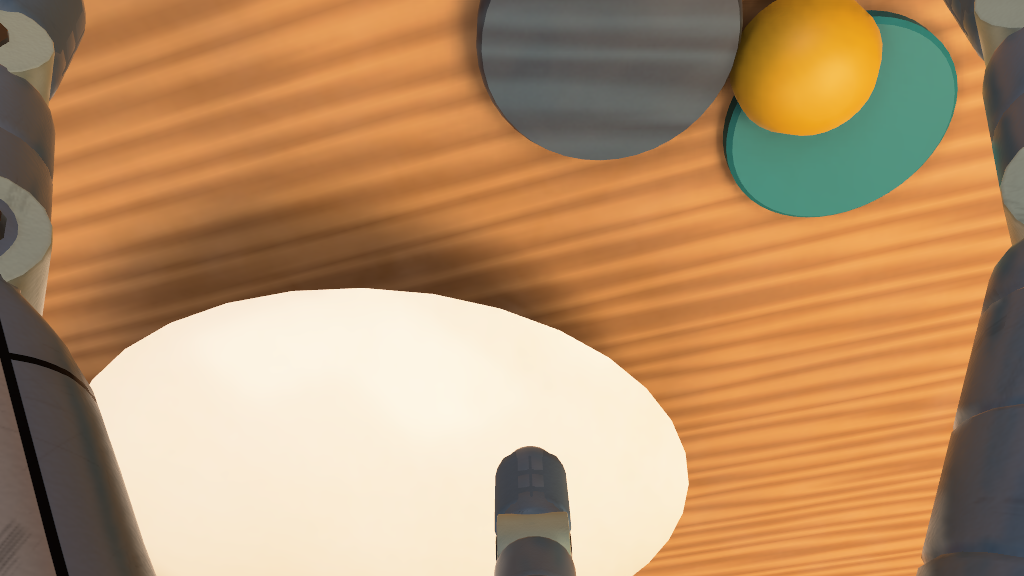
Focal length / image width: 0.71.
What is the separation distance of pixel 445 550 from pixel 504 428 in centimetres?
10.4

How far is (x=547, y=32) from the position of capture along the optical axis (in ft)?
0.84

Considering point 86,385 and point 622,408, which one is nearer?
point 86,385

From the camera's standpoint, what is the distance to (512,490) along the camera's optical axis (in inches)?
6.87

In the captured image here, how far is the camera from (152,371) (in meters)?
0.30

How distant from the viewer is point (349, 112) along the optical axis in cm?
29.5

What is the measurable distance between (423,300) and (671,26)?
0.441ft

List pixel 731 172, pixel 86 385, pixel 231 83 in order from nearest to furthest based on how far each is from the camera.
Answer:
pixel 86 385
pixel 231 83
pixel 731 172

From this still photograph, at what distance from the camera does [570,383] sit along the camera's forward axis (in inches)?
12.23

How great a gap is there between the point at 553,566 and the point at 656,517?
0.818 feet

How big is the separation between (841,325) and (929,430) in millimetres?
120

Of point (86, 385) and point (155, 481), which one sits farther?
point (155, 481)

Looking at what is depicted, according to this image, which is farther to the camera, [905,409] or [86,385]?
[905,409]

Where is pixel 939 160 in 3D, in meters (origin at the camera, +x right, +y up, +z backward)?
(0.184, 0.055, -0.315)

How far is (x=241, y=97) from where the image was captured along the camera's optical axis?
0.949ft

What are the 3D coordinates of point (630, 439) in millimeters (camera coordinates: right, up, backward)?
(54, -70, -337)

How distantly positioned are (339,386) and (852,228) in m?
0.24

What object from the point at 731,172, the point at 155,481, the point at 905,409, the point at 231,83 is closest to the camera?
the point at 231,83

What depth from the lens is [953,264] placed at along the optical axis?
0.35 m

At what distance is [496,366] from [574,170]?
90 millimetres

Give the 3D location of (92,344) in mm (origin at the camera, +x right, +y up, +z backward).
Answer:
(-217, -29, -378)

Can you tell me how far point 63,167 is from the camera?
0.31 m

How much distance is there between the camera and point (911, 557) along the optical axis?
54.2 cm
